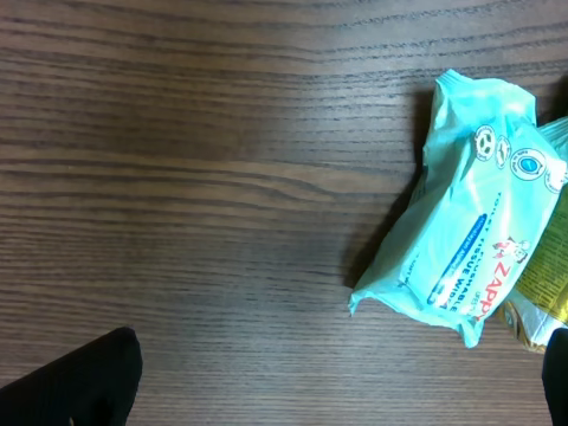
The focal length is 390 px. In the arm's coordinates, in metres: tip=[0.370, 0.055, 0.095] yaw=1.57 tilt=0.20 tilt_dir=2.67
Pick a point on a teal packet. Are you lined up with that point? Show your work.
Teal packet: pixel (501, 163)
Going straight down, the gripper lands at: (314, 224)
Error right in the picture ~ 0.077 m
Error up in the picture ~ 0.036 m
Picture right, in the arm's axes = (cos(yaw), sin(yaw)) = (cos(1.57), sin(1.57)) = (0.001, 1.000)
Picture up, in the arm's axes = (-sin(yaw), cos(yaw)) = (-1.000, 0.001)
Move = error right * picture right + error up * picture up = 0.077 * (0.001, 1.000) + 0.036 * (-1.000, 0.001) = (-0.036, 0.077) m
New position = tip + move = (0.370, 0.055) + (-0.036, 0.077) = (0.334, 0.132) m
Length of the move = sqrt((-0.036)**2 + 0.077**2) = 0.085 m
Lined up (within 0.02 m)? 0.085 >= 0.02, so no
